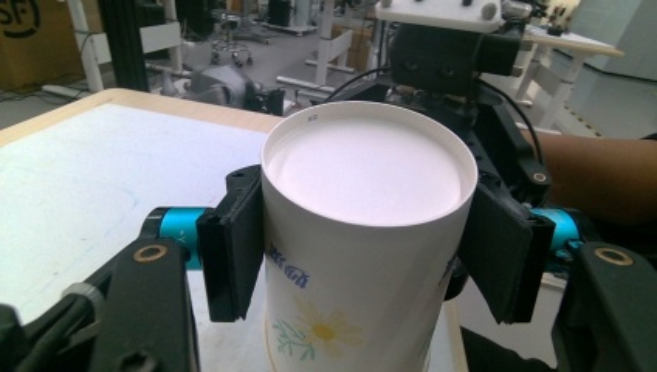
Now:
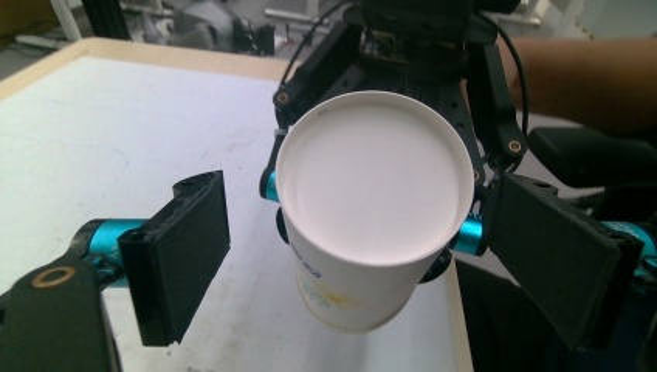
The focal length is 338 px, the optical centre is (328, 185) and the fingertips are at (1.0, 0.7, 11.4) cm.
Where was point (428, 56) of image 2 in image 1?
[443, 106]
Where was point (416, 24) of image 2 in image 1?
[431, 71]
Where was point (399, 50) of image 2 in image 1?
[418, 101]
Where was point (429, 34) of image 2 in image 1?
[444, 87]
